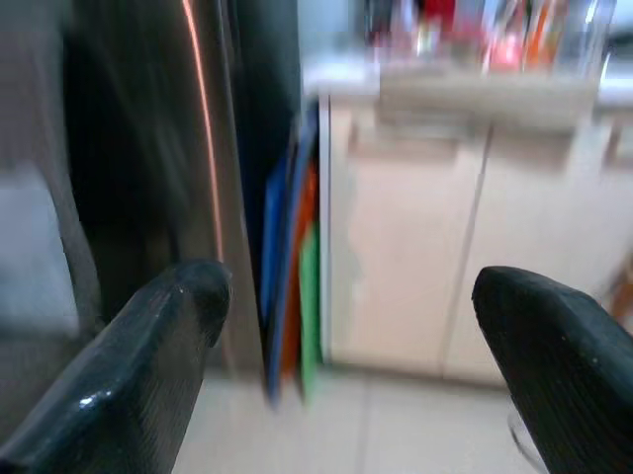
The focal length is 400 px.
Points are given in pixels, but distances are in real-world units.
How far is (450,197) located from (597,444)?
0.738m

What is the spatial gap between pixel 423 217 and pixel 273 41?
51.5 cm

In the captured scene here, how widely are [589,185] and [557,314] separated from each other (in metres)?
0.768

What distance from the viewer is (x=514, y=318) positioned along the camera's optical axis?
0.278ft

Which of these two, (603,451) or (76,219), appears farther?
(76,219)

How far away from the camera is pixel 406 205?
0.789 meters

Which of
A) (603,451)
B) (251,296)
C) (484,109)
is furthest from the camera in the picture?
(251,296)

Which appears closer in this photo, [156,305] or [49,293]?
[156,305]

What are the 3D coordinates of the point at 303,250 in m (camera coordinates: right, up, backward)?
(-0.031, -0.025, -0.819)

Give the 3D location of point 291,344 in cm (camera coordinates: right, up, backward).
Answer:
(-6.5, -25.3, -96.4)

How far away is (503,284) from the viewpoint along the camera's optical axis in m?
0.089

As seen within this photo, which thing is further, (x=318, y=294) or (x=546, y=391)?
(x=318, y=294)

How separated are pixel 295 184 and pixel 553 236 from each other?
0.498 meters

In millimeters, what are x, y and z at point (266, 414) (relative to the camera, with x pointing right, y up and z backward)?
(-125, -427, -975)

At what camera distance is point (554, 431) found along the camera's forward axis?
7.1 cm

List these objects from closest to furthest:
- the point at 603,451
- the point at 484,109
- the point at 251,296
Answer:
the point at 603,451, the point at 484,109, the point at 251,296

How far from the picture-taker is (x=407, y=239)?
32.58 inches

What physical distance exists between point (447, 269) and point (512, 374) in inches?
31.21

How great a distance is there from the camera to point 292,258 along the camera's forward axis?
80.5 cm

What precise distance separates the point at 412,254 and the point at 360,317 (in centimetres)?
21.6

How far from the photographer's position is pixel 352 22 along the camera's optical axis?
42.26 inches

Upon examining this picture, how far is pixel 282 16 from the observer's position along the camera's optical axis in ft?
3.096

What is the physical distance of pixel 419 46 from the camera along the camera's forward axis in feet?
2.225
